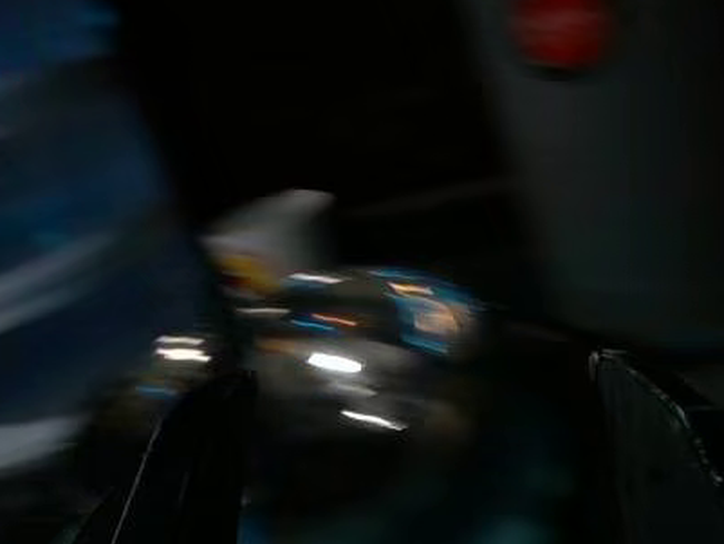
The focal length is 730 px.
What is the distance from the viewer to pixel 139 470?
0.264 feet

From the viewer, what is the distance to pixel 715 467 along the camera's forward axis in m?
0.08

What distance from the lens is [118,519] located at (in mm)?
73

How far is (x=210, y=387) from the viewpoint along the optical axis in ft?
0.31

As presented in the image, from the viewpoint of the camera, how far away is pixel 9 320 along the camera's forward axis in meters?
0.43

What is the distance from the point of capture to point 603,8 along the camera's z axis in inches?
11.92

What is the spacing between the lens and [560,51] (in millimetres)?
317

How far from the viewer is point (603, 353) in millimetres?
107

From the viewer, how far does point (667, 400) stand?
90 millimetres
